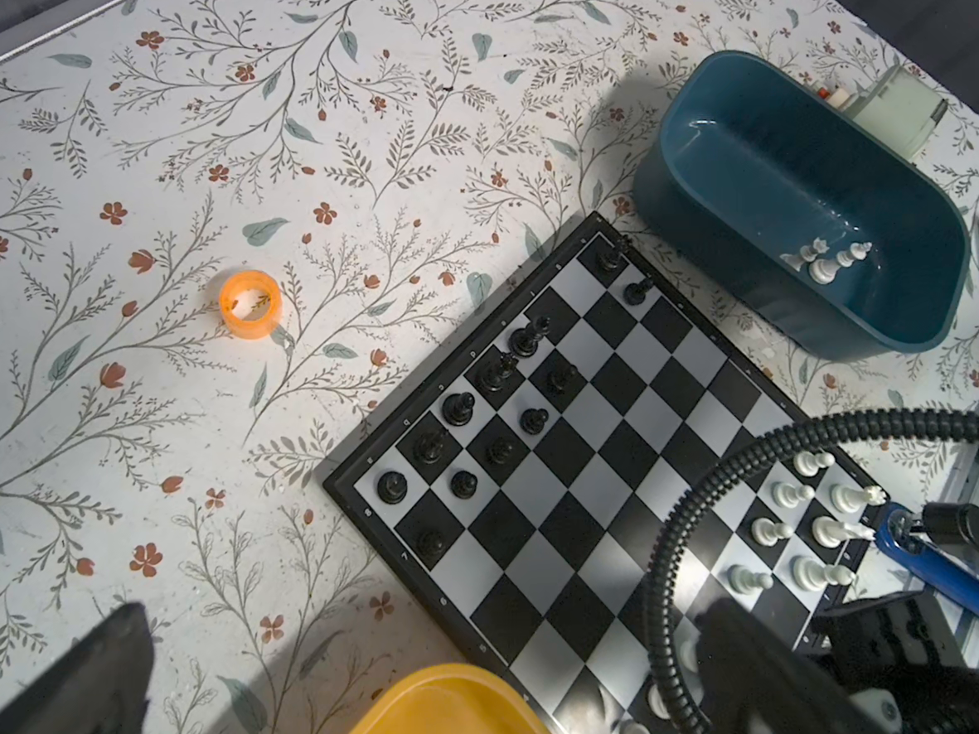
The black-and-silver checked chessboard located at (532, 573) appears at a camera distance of 333 mm.
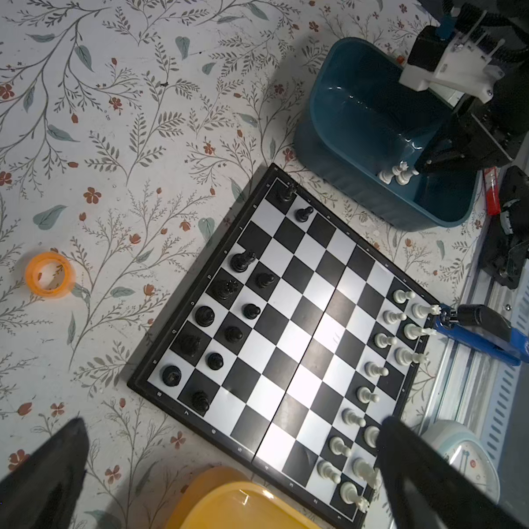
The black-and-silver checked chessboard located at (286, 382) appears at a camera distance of 317 mm.
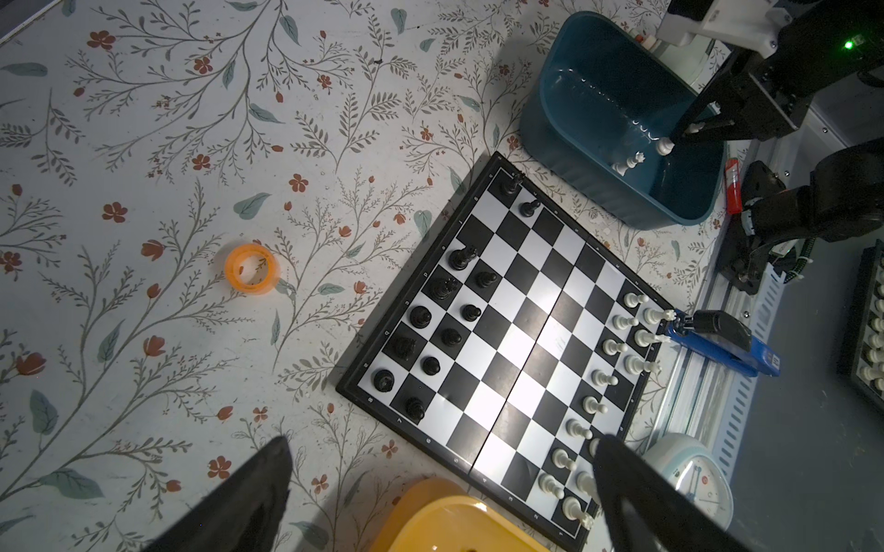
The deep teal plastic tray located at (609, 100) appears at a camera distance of 416 mm.
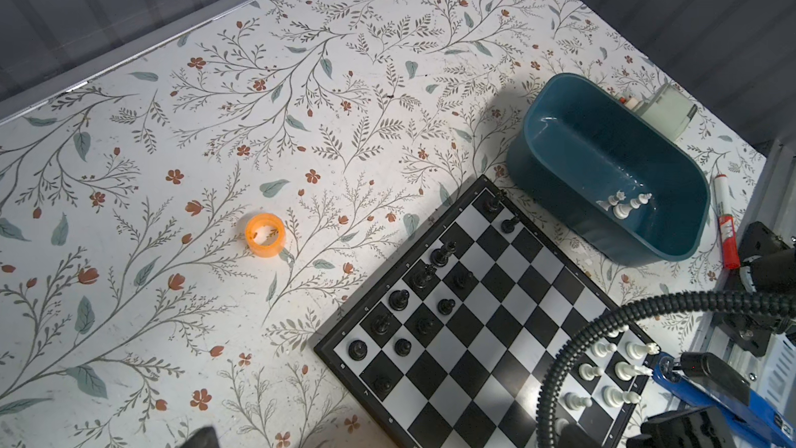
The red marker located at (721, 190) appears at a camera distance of 520 mm.
